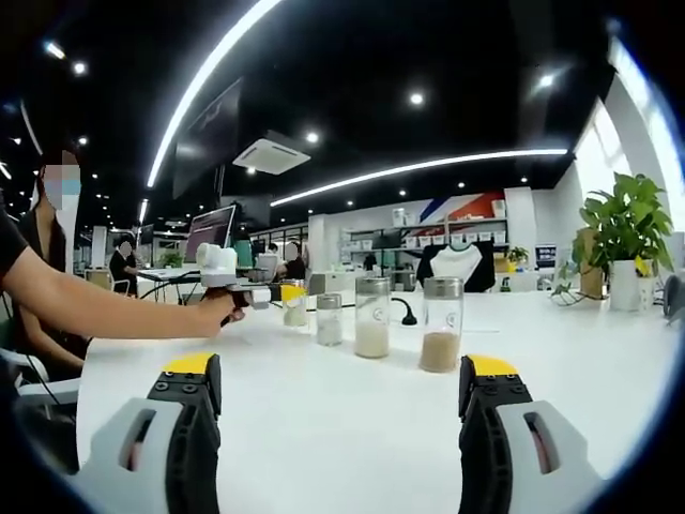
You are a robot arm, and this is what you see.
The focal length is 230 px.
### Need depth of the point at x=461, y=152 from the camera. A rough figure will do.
3.5 m

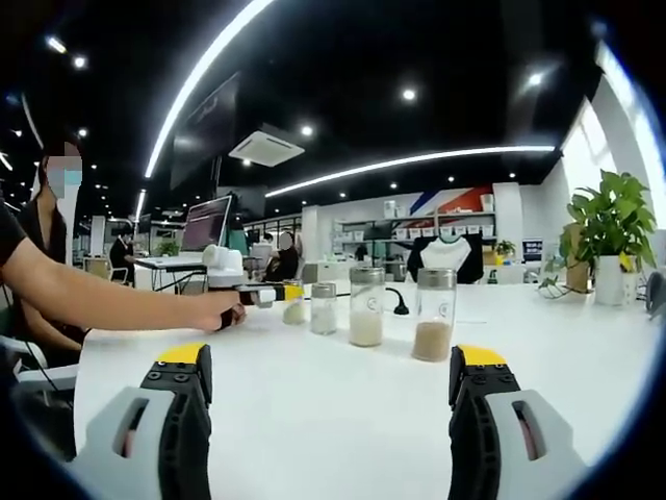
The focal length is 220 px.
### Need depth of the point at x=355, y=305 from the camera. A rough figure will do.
0.3 m

